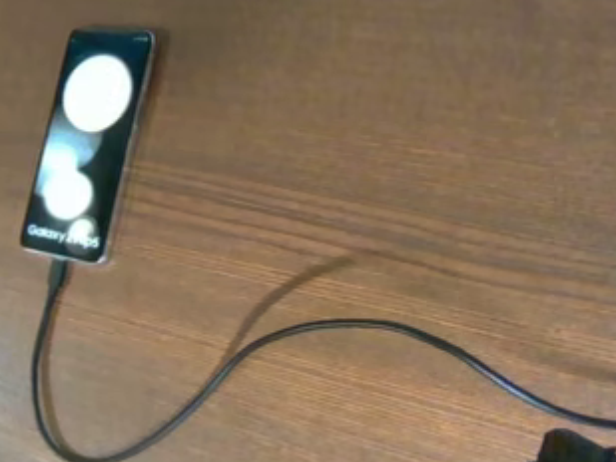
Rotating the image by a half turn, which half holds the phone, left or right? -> right
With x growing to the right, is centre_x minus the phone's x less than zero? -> no
